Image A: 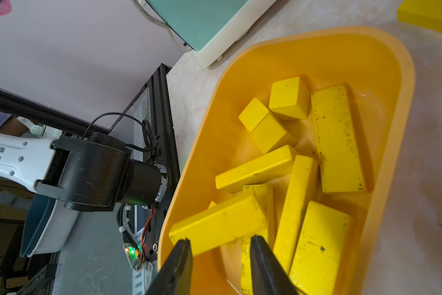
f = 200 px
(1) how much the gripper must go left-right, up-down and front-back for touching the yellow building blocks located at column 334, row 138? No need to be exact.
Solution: The yellow building blocks located at column 334, row 138 is 10 cm to the right, 1 cm up and 9 cm forward.
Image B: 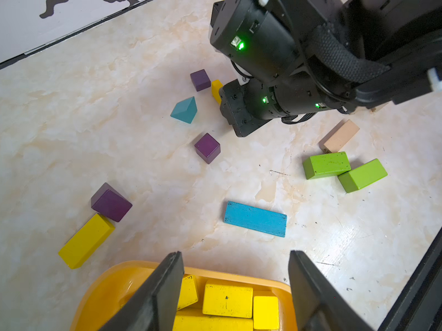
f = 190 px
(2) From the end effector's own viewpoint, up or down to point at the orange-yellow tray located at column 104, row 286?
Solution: Go down.
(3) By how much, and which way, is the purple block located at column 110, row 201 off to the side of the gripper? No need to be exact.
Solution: Roughly 17 cm to the left for the purple block located at column 110, row 201.
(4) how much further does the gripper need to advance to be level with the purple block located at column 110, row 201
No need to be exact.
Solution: Still 14 cm.
